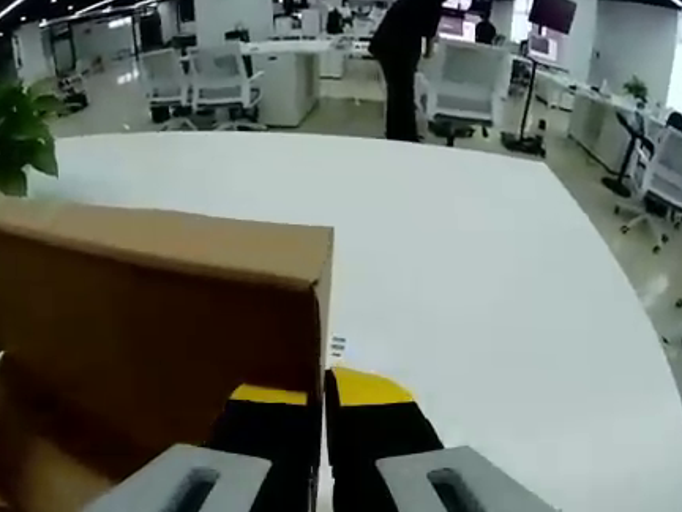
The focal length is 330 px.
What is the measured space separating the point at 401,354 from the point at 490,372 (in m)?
0.102

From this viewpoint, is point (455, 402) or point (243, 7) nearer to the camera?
point (455, 402)

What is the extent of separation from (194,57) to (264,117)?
860mm

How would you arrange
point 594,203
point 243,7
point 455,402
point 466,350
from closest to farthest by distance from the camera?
point 455,402 < point 466,350 < point 594,203 < point 243,7

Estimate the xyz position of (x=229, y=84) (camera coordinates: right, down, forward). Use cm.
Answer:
(-87.8, -136.4, 231.2)

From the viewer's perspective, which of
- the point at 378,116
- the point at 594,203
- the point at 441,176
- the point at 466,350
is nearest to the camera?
the point at 466,350

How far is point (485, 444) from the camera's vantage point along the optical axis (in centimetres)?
25.9

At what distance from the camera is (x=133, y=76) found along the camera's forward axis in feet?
13.401

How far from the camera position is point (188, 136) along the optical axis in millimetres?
797

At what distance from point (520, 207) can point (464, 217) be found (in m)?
0.142

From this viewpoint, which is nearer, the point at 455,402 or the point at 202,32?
the point at 455,402

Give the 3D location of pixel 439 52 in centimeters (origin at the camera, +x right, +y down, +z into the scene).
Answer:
(62.6, -119.4, 168.0)

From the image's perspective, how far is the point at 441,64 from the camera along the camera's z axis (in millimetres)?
1739

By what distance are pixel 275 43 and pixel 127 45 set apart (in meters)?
3.754

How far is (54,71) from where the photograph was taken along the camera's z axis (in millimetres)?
3724

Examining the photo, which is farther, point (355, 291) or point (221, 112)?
point (221, 112)

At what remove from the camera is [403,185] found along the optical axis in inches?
24.19

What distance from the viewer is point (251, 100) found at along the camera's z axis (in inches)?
95.03

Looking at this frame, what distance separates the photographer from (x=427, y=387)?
311 mm

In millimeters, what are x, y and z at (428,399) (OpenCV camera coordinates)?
(88, 142, 302)

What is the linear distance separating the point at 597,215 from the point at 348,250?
2.637 meters

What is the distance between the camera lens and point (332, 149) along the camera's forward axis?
2.413ft

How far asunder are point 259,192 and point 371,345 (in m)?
0.357
